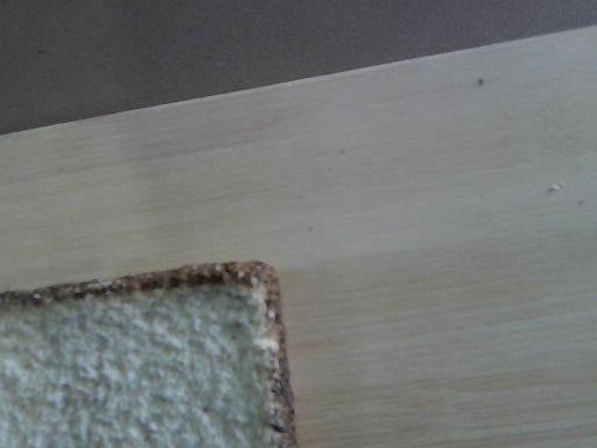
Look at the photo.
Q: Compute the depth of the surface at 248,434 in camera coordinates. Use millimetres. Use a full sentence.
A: From the look of it, the surface at 248,434 is 151mm from the camera.
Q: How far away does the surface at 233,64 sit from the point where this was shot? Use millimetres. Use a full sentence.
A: The distance from the camera to the surface at 233,64 is 173mm.
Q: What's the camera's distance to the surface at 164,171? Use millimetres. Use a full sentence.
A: From the look of it, the surface at 164,171 is 162mm from the camera.
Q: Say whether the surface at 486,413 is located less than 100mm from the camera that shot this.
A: no
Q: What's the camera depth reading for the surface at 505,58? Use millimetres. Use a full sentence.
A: The distance from the camera to the surface at 505,58 is 155mm.
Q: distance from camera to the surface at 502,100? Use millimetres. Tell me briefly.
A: The surface at 502,100 is at a depth of 155mm.
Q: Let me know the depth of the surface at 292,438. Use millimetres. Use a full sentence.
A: In this image, the depth of the surface at 292,438 is roughly 156mm.
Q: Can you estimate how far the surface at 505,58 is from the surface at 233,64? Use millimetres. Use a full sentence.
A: The 3D distance between the surface at 233,64 and the surface at 505,58 comes to 83mm.
